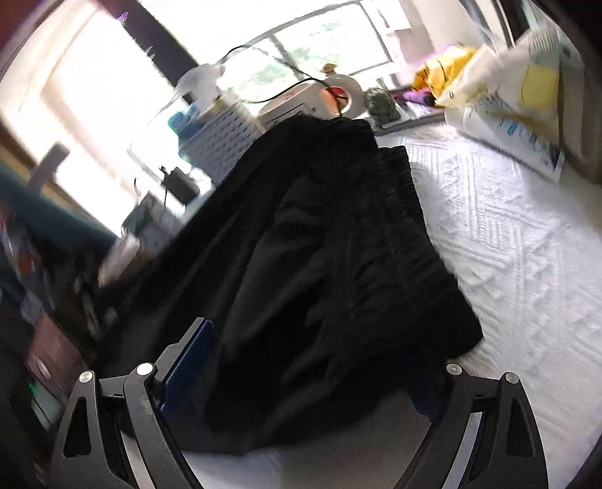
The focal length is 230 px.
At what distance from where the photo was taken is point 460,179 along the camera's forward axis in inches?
5.38

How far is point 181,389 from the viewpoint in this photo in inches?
2.82

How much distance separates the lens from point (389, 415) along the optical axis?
0.293 ft

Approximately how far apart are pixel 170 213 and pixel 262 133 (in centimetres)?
18.7

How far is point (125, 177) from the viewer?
1530 millimetres

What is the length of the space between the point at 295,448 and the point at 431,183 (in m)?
0.20

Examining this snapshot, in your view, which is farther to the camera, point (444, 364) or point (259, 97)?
point (259, 97)

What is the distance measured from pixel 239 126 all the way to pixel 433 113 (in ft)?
0.72

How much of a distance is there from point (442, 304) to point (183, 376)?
0.375 ft

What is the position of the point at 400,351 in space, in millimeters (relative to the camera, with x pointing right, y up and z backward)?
(44, -41, -89)

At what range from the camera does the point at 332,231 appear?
0.14 meters

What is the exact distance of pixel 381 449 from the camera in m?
0.08

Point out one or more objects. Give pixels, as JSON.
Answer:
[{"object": "bunched pants", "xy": [338, 263]}]

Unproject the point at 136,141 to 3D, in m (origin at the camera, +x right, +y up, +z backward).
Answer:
(-1.388, 0.998, -1.430)

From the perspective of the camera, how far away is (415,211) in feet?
0.44

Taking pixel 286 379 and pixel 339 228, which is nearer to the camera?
pixel 286 379

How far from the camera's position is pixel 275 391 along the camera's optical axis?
113 mm

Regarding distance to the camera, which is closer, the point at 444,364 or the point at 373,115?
the point at 444,364
